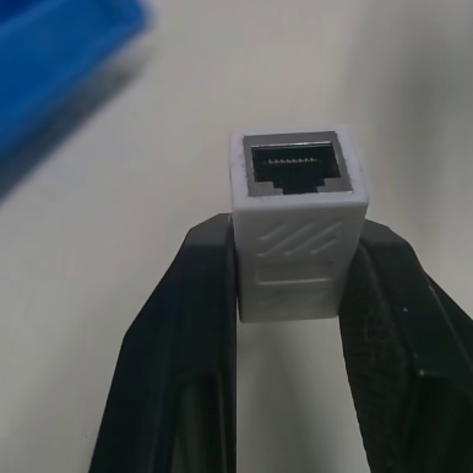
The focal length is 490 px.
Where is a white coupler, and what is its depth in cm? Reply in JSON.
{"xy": [298, 219], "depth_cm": 7.4}
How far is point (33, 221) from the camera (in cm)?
15.2
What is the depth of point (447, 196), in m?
0.17
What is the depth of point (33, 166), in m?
0.17
